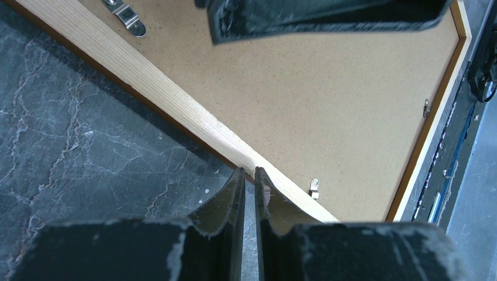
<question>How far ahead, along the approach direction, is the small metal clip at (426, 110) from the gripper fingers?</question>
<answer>13.8cm.</answer>
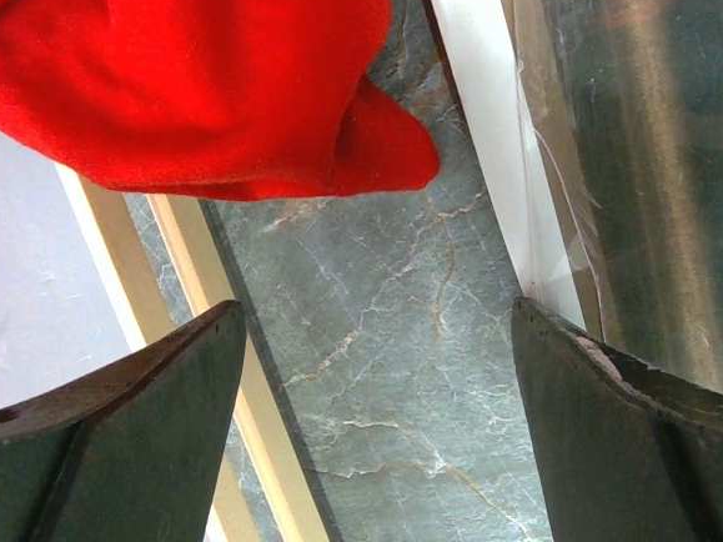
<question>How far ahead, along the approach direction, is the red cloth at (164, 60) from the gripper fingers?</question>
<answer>2.8cm.</answer>
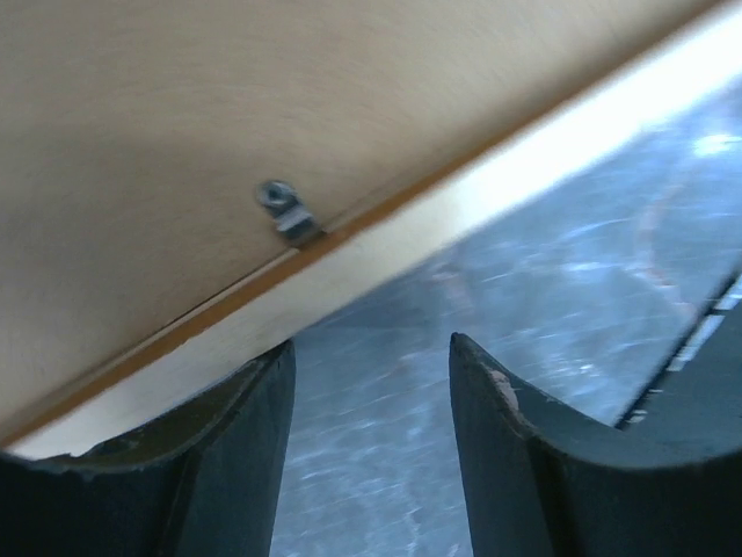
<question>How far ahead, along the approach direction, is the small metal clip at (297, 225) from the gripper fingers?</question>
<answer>0.7cm.</answer>
